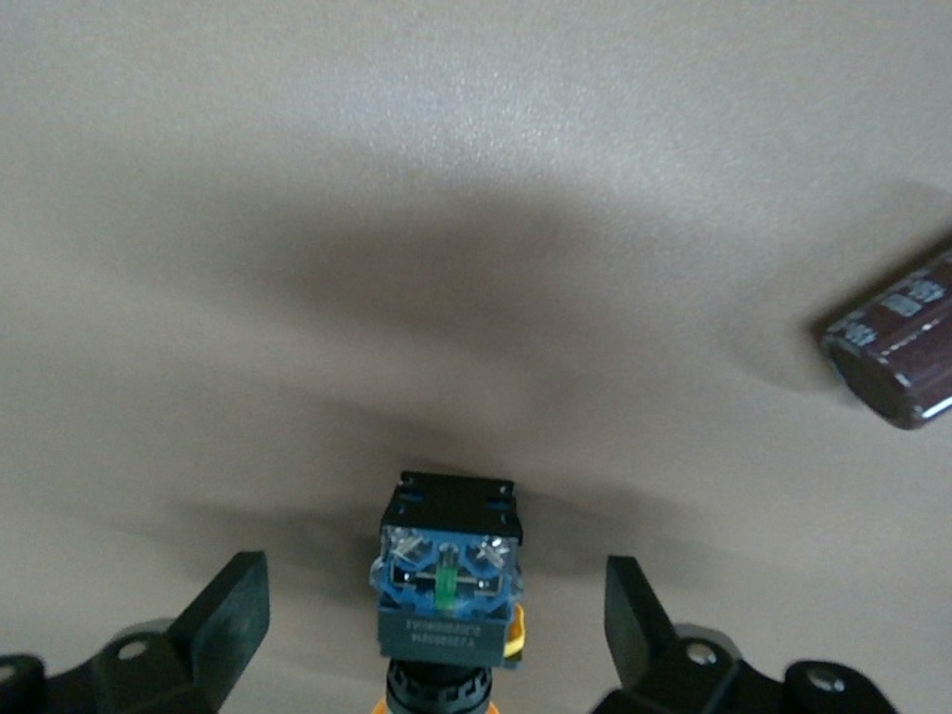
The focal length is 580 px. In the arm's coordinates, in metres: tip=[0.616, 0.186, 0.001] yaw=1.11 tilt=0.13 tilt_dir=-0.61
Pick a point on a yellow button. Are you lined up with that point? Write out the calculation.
Yellow button: at (448, 568)
Spot straight below the gripper: (441, 568)
Offset right in the picture ≈ 0.004 m
Offset up in the picture ≈ 0.014 m
Picture right, in the arm's axes = (cos(yaw), sin(yaw)) = (cos(1.11), sin(1.11)) = (0.445, 0.896)
Picture up, in the arm's axes = (-sin(yaw), cos(yaw)) = (-0.896, 0.445)
Move = offset right * picture right + offset up * picture up = 0.004 * (0.445, 0.896) + 0.014 * (-0.896, 0.445) = (-0.011, 0.010) m
Goal = tip + move = (0.616, 0.186) + (-0.011, 0.010) = (0.605, 0.196) m
Length of the move = sqrt((-0.011)^2 + 0.010^2) = 0.015 m
Lined up (within 0.02 m)? 0.015 < 0.02, so yes
